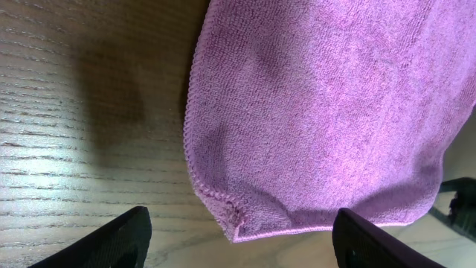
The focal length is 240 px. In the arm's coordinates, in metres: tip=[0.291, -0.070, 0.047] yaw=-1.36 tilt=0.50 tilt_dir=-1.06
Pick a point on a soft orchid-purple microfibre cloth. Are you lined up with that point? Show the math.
Soft orchid-purple microfibre cloth: pixel (332, 90)
Where the gripper would land: (197, 168)
Offset right in the image: about 0.111 m
Offset up in the image: about 0.037 m
Image right, in the arm's axes = (cos(yaw), sin(yaw)) = (cos(-1.36), sin(-1.36)) = (0.209, -0.978)
Image up, in the arm's axes = (-sin(yaw), cos(yaw)) = (0.978, 0.209)
Move = offset right * image right + offset up * image up = 0.111 * (0.209, -0.978) + 0.037 * (0.978, 0.209) = (0.059, -0.101) m
New position = tip + move = (0.291, -0.070) + (0.059, -0.101) = (0.350, -0.171) m
Distance to move = sqrt(0.059^2 + (-0.101)^2) = 0.117 m
Lined up (within 0.02 m)? 0.117 >= 0.02, so no
